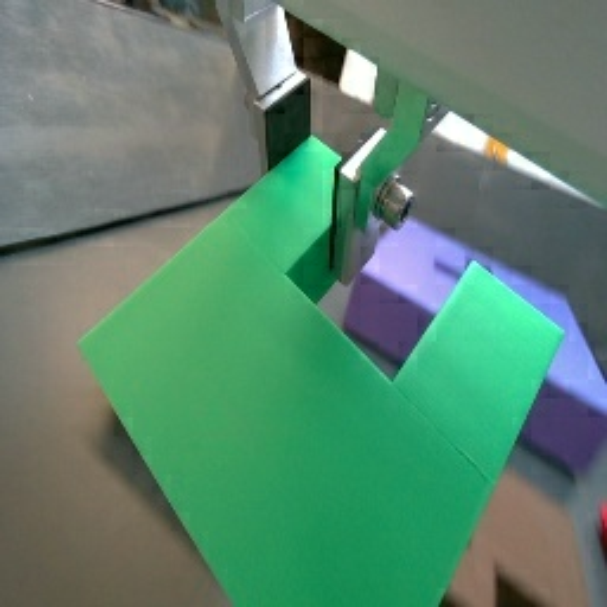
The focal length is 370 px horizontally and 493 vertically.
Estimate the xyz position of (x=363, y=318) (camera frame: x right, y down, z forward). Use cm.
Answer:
(6.6, 1.2, 36.2)

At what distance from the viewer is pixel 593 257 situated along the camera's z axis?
523 mm

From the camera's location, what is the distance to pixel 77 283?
0.31 metres

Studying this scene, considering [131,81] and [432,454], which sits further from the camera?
[131,81]

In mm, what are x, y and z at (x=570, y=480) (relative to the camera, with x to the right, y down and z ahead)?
(231, 112, 310)

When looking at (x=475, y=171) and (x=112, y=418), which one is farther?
(x=475, y=171)

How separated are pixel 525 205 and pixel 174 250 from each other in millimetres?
504

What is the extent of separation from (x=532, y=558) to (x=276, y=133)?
0.690 feet

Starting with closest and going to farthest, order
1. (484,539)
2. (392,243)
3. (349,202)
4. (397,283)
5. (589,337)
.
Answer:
(349,202), (484,539), (397,283), (392,243), (589,337)

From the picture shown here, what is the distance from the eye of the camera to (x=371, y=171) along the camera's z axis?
111mm

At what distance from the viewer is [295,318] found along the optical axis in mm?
110

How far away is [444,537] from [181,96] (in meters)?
0.54

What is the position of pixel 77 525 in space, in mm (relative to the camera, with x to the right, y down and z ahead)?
(-105, 79, 174)

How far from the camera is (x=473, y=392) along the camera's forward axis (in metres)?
0.10

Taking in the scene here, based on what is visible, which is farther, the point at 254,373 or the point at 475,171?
the point at 475,171

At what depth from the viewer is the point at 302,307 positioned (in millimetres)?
111

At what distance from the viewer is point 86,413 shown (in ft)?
0.72

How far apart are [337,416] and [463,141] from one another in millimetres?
585

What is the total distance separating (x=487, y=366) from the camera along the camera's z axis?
4.03 inches

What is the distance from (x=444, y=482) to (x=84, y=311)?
281mm

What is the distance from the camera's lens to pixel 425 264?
42.1cm

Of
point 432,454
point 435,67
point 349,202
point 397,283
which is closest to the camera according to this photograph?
point 435,67

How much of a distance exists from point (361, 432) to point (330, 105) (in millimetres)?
625
